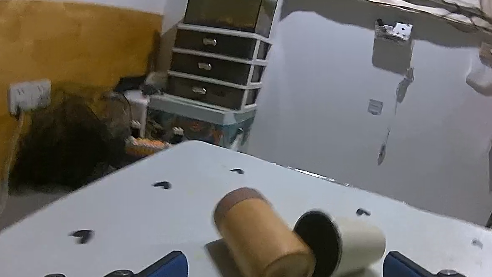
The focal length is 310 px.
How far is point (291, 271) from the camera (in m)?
0.296
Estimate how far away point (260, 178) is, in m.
0.594
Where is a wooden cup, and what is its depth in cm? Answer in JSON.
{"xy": [276, 264], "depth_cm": 27.9}
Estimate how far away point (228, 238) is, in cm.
32.9
